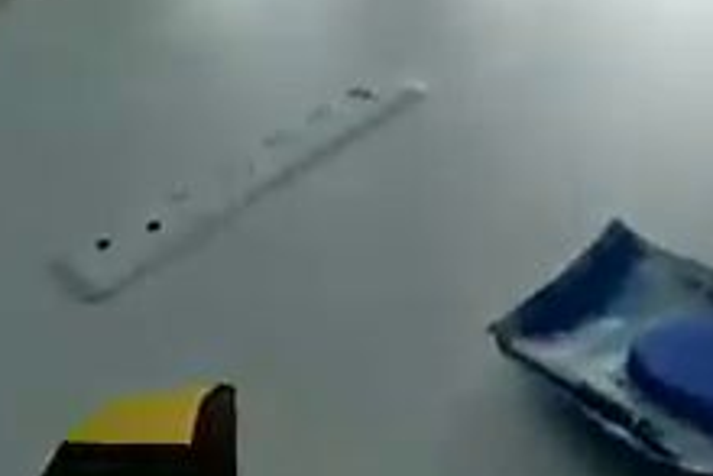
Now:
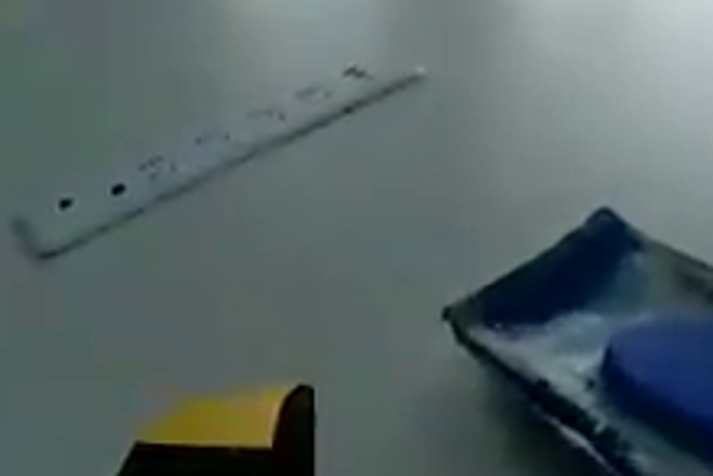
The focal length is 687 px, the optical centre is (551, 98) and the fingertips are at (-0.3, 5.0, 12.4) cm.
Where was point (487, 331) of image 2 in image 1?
[528, 342]
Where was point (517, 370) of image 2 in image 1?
[560, 375]
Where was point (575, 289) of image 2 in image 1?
[595, 298]
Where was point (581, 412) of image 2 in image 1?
[618, 407]
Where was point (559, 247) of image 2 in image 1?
[580, 261]
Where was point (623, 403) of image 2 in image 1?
[650, 396]
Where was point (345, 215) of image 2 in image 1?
[375, 237]
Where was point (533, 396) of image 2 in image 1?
[577, 397]
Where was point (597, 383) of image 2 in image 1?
[626, 381]
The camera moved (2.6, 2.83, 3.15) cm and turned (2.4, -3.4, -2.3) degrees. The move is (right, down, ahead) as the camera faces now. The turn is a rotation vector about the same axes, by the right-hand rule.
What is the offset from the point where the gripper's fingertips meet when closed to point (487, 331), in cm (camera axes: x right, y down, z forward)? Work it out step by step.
In image 1: (528, 342)
Lens distortion: small
With the camera's turn undone = (528, 342) rotated by (-2.4, 3.4, 2.3) degrees = (558, 374)
Disparity in x = 558 - 487 = 71 px
Pixels from centre = 558 - 551 = 7 px
Depth = (focal length · move right - pixels from centre · move ahead) / disparity = (687 · 2.6 - 7 · 3.15) / 71 = (1786.2 - 22.05) / 71 = 1764.15 / 71 = 24.8 cm
Right of the camera ≈ -2.4 cm
Down from the camera ≈ 8.8 cm
Offset = (right, down, depth) - fingertips = (-2.4, 8.8, 24.8) - (-0.3, 5.0, 12.4) = (-2.1, 3.8, 12.4) cm
Between the fingers? no
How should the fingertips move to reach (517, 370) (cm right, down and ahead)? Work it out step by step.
In image 1: (560, 375)
Lens distortion: large, but it has little effect on this depth
With the camera's turn undone = (560, 375) rotated by (-2.4, 3.4, 2.3) degrees = (589, 411)
Disparity in x = 589 - 517 = 72 px
Pixels from centre = 589 - 551 = 38 px
Depth = (focal length · move right - pixels from centre · move ahead) / disparity = (687 · 2.6 - 38 · 3.15) / 72 = (1786.2 - 119.7) / 72 = 1666.5 / 72 = 23.1 cm
Right of the camera ≈ -1.2 cm
Down from the camera ≈ 9.7 cm
Offset = (right, down, depth) - fingertips = (-1.2, 9.7, 23.1) - (-0.3, 5.0, 12.4) = (-0.9, 4.7, 10.7) cm
Between the fingers? no
